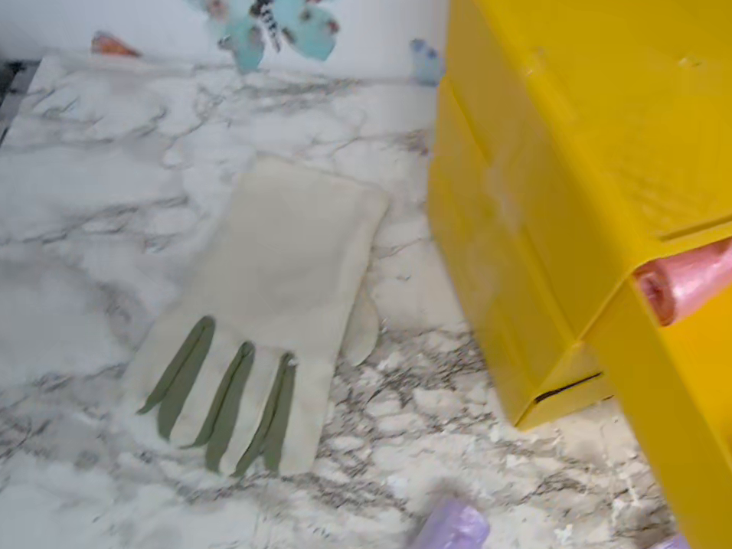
estimated depth of the spot at pixel x=5, y=373:
41.7 cm
the spot at pixel x=612, y=53 depth estimate:
24.8 cm
which farther the spot at pixel x=457, y=340 vs the spot at pixel x=249, y=53:
the spot at pixel x=249, y=53
farther from camera (the spot at pixel x=64, y=89 vs the spot at pixel x=332, y=377):
the spot at pixel x=64, y=89
the spot at pixel x=474, y=73 camera distance:
29.4 cm
true distance the spot at pixel x=474, y=73 to the spot at pixel x=457, y=340:
20.2 cm
